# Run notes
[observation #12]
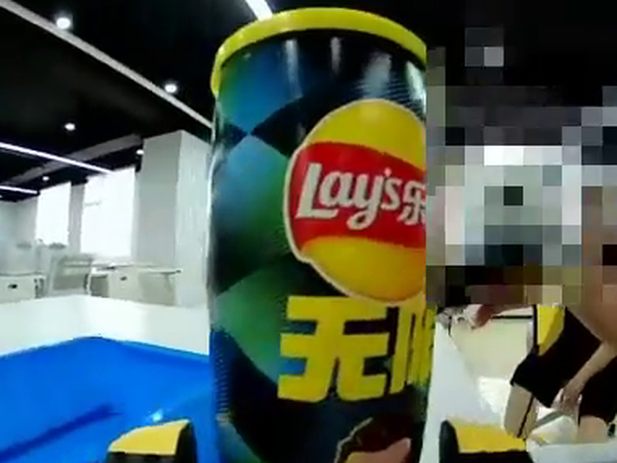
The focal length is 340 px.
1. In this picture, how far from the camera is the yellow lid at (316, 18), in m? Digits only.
0.07
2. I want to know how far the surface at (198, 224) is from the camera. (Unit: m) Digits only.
4.42
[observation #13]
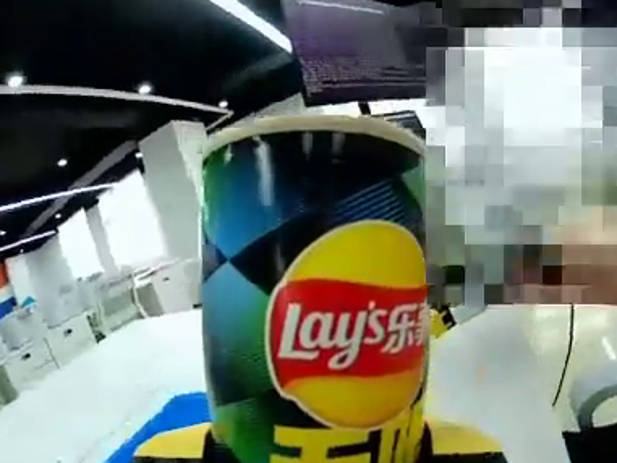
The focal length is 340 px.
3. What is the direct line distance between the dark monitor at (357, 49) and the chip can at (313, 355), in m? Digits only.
1.00
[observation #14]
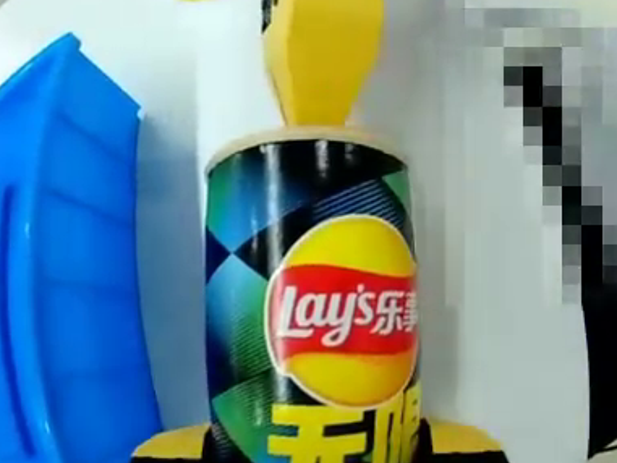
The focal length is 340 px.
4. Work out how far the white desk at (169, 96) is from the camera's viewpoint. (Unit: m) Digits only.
0.18
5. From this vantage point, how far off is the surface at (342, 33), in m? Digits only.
0.07
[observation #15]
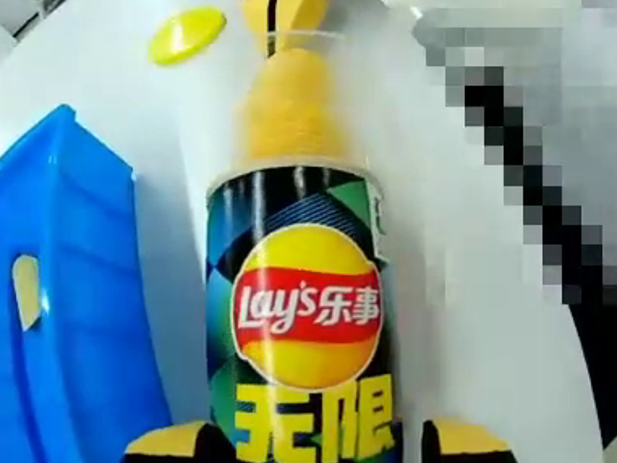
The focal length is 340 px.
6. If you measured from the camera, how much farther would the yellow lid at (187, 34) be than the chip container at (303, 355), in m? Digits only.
0.15
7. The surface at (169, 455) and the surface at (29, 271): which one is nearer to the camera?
surface at (169, 455)
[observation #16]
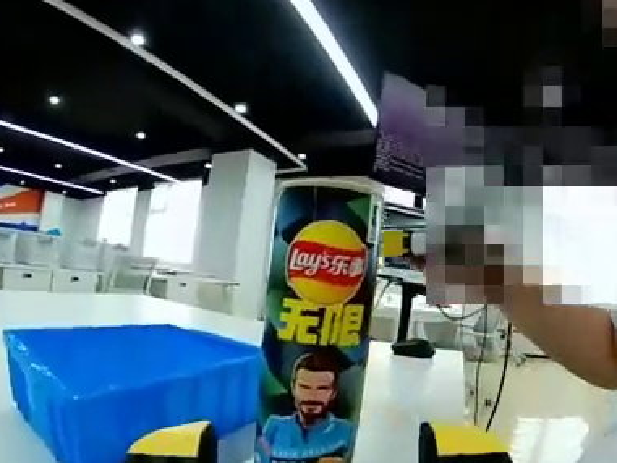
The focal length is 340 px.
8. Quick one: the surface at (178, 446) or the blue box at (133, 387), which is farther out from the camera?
blue box at (133, 387)
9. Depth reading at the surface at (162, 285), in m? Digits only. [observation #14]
0.15
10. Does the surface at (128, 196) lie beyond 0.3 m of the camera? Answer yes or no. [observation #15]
No.
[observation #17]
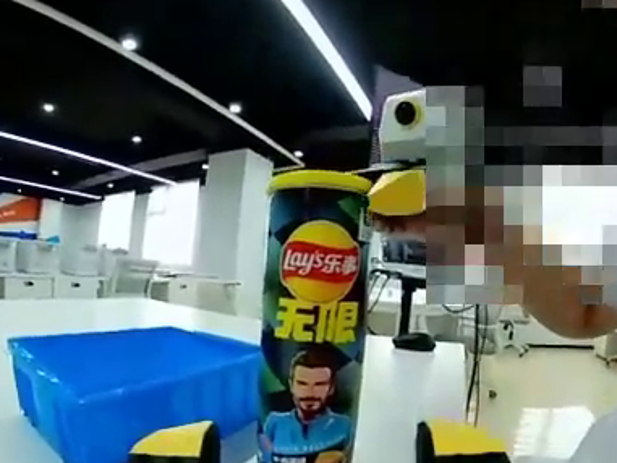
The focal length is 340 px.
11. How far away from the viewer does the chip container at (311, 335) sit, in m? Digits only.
0.18
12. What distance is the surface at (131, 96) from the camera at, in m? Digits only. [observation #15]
0.24
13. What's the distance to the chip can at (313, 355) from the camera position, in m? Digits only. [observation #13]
0.07
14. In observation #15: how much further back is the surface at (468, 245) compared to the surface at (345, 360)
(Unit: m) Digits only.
0.06
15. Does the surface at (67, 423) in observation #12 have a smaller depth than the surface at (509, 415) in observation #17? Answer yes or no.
Yes.
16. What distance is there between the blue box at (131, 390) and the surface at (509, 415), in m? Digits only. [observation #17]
2.71
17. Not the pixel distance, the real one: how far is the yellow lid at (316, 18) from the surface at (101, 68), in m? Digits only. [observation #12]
3.84
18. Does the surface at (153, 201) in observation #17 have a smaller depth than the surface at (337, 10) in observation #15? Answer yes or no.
No.
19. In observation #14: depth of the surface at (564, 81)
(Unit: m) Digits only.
0.14
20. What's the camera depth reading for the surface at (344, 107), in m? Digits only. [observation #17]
3.71
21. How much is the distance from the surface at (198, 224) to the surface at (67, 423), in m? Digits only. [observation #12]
4.42
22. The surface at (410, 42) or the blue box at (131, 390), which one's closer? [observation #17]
blue box at (131, 390)
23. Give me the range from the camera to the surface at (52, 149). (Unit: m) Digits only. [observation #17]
4.27
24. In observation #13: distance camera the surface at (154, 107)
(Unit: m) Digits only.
3.87
